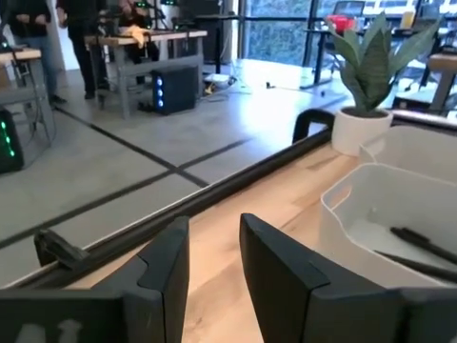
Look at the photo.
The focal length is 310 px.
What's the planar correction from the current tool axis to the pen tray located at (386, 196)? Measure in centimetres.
22.6 centimetres right, 9.2 centimetres down.

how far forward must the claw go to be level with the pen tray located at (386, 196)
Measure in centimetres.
23.5 centimetres.

